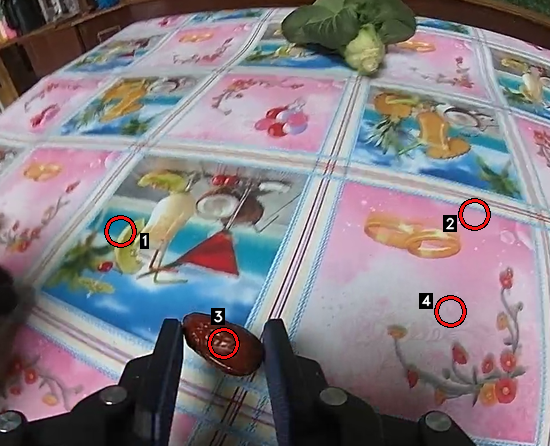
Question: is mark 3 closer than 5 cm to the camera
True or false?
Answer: False

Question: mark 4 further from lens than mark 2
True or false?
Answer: False

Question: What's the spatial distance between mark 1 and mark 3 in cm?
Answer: My estimate is 11.1 cm.

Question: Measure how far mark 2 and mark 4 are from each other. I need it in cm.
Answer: They're about 6.7 cm apart.

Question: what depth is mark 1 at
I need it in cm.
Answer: Approximately 18.6 cm.

